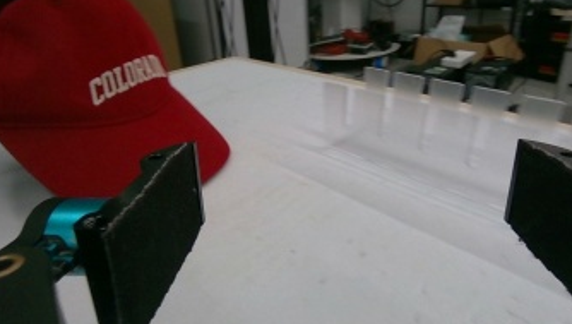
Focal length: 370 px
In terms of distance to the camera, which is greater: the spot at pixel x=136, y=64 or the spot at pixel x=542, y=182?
the spot at pixel x=136, y=64

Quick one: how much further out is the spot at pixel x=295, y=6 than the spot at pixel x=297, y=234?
215 centimetres

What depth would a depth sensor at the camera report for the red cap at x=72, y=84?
29 centimetres

